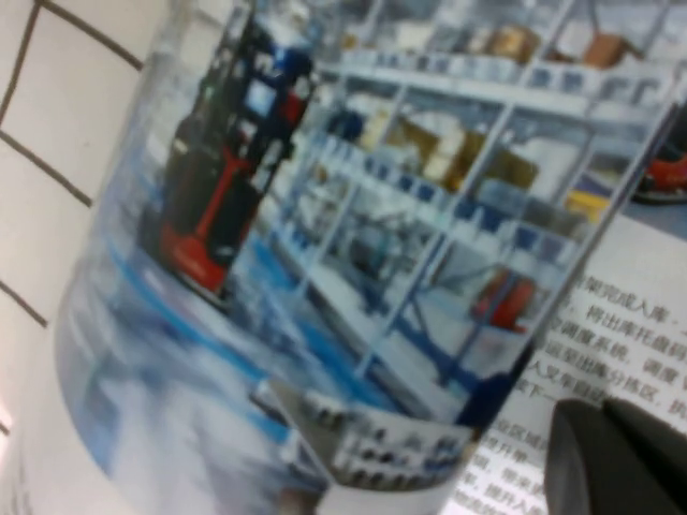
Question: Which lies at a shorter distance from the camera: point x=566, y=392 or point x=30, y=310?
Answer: point x=566, y=392

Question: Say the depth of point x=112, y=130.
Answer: approx. 18.1 cm

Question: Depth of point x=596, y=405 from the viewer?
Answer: approx. 12.9 cm

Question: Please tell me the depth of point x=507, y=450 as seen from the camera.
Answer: approx. 13.9 cm

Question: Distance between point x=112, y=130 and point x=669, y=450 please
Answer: approx. 15.5 cm

